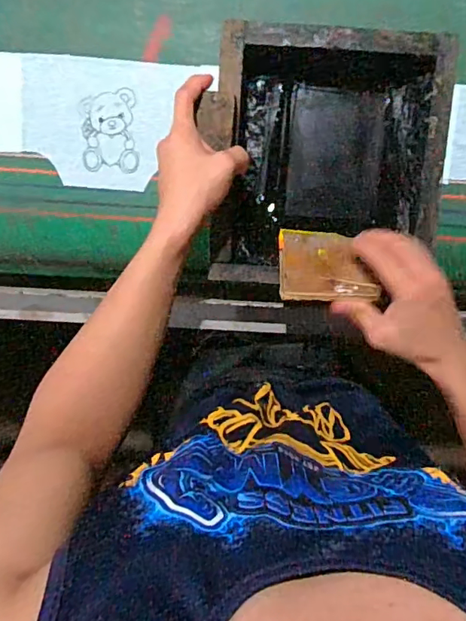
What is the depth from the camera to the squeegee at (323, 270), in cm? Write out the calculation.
Edge pixels: (279, 287), (381, 287)
True size across the view ≈ 10.8 cm
Size in the image = 381 - 279 = 102 px
Focal length ≈ 490 px
Distance = focal length × true size / size in the image = 490 × 10.8 / 102 = 51.9 cm
